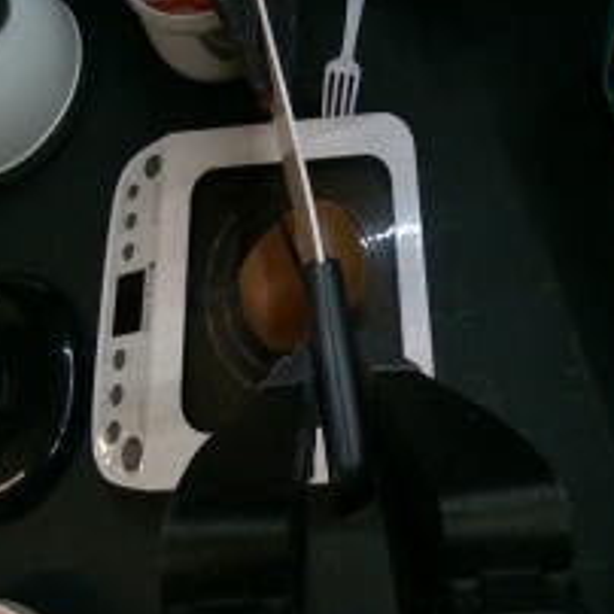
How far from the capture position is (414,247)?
0.266 metres

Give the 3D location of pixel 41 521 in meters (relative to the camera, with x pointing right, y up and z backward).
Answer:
(-0.143, -0.086, -0.258)

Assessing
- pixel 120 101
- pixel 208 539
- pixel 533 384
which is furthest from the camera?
pixel 120 101

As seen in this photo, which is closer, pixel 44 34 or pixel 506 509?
pixel 506 509

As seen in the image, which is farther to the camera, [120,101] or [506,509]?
[120,101]

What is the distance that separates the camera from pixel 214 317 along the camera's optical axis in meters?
0.268

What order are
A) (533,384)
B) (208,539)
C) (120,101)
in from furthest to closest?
(120,101) > (533,384) > (208,539)

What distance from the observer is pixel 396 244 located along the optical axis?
268 millimetres

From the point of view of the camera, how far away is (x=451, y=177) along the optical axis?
0.295 m

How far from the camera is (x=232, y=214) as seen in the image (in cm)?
28.6

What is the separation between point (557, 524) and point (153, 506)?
0.225 meters

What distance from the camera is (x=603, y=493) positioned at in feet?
0.777

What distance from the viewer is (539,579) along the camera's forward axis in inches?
2.81

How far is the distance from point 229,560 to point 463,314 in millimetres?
224

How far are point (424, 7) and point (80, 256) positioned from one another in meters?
0.266

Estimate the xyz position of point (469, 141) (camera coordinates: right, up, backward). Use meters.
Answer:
(0.104, 0.079, -0.302)

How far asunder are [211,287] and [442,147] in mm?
159

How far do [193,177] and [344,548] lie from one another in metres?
0.178

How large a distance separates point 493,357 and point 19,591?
268 millimetres

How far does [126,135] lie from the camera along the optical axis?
1.069 ft

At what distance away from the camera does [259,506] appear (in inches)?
2.85

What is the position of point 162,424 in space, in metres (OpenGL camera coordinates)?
(-0.073, -0.045, -0.245)
